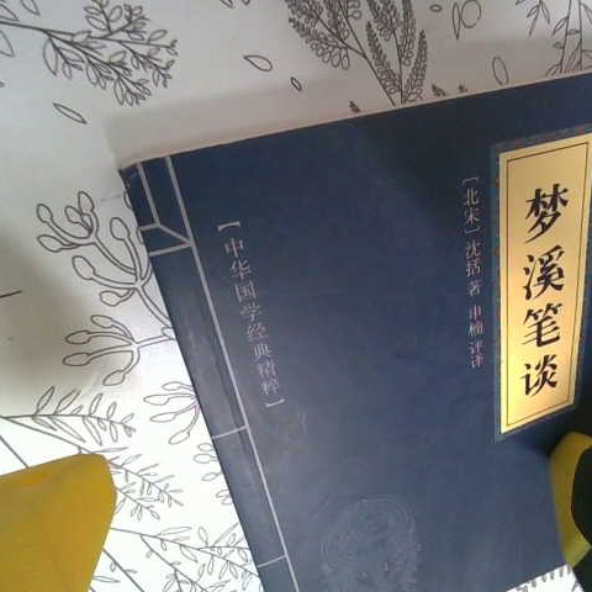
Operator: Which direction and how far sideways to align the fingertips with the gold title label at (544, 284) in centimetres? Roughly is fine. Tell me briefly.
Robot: About 6 cm to the right.
